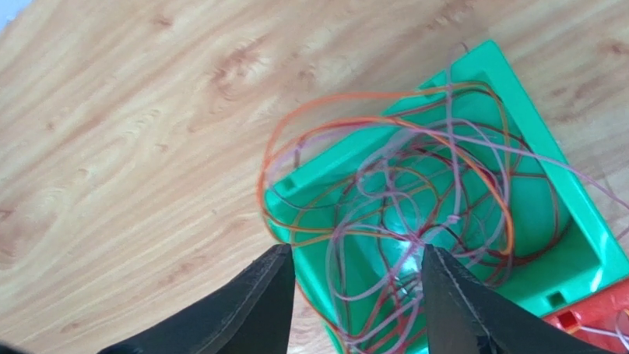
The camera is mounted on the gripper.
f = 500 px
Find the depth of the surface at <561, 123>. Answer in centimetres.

About 27.8 cm.

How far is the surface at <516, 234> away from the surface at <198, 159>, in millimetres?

About 236 mm.

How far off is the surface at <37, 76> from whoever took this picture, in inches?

About 17.9 in.

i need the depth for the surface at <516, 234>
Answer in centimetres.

About 29.2 cm.

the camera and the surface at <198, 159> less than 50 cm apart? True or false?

True.

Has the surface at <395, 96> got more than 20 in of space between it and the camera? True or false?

False.

